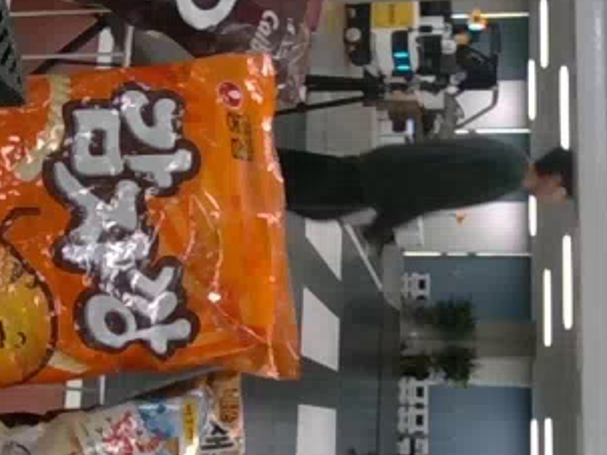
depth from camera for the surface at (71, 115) 36.3cm
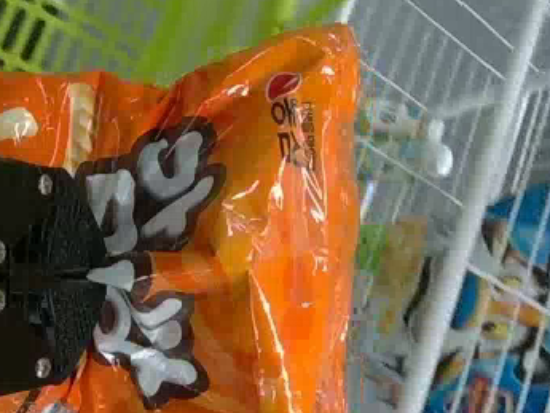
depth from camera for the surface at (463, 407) 46.9cm
